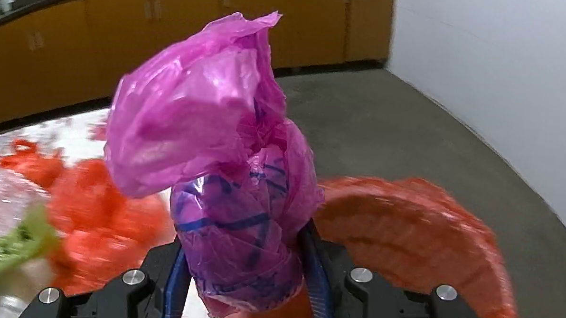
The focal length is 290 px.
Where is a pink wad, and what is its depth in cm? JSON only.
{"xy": [197, 122], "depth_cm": 8.1}
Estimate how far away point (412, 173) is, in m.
1.03
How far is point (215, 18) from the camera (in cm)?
151.9
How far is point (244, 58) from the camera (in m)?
0.09
